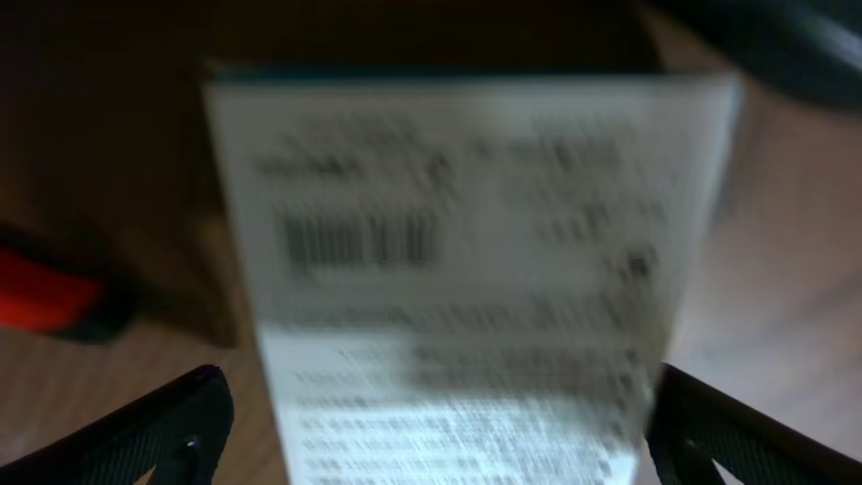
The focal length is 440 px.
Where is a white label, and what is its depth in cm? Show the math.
Position in the image: (472, 214)
Endpoints: (248, 283), (681, 281)
Size in pixels = sqrt((681 - 248)^2 + (283 - 281)^2) = 433 px
Actual size ≈ 7.3 cm
Depth = focal length * actual size / size in pixels = 440 * 7.3 / 433 = 7.4 cm
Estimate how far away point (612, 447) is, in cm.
9.0
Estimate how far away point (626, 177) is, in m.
0.066
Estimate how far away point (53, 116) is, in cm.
8.3
